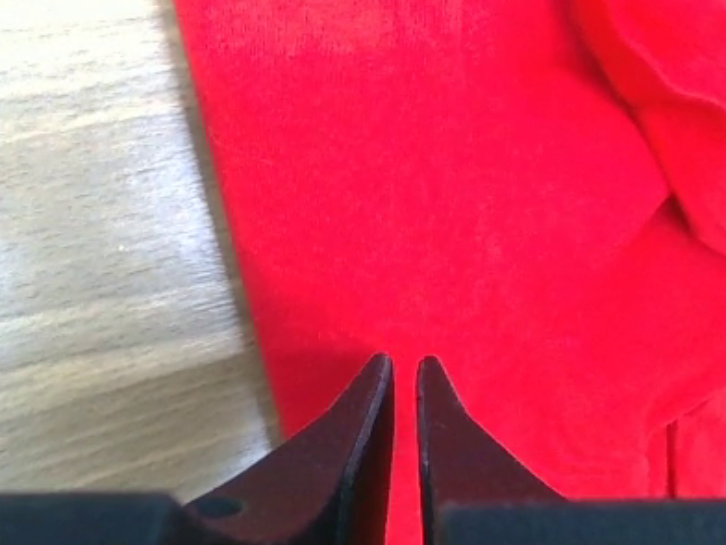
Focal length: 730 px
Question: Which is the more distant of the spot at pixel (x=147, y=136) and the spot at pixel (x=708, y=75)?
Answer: The spot at pixel (x=708, y=75)

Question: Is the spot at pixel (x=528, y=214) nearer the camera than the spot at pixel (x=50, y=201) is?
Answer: No

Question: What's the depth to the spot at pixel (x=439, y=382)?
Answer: 12.7 centimetres

